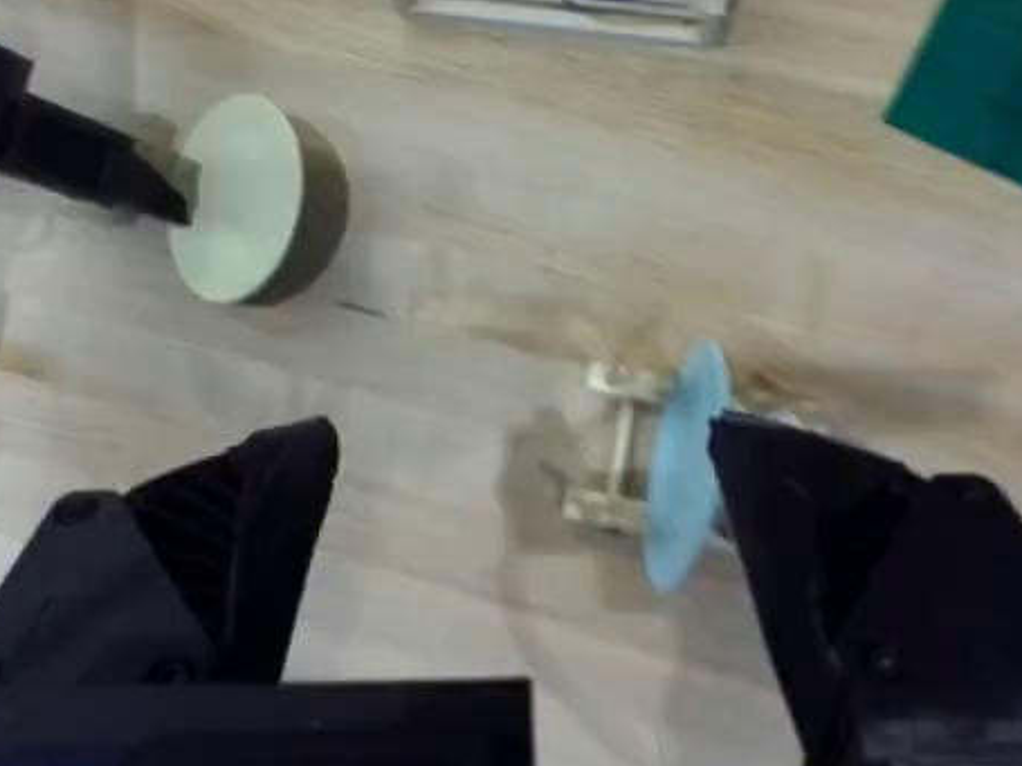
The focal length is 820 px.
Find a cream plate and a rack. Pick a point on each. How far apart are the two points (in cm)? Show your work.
Cream plate: at (239, 198), depth ≈ 45.3 cm
Rack: at (625, 463), depth ≈ 43.9 cm
Offset across the image ≈ 25.6 cm
Depth offset = 45.3 - 43.9 = 1.4 cm
Total distance = √(offset across the image² + depth offset²) = √(25.6² + 1.4²) = 25.6 cm
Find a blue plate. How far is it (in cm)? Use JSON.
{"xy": [688, 463], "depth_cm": 37.2}
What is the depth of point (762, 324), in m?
0.45
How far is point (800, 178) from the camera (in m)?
0.45
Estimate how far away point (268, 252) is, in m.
0.44
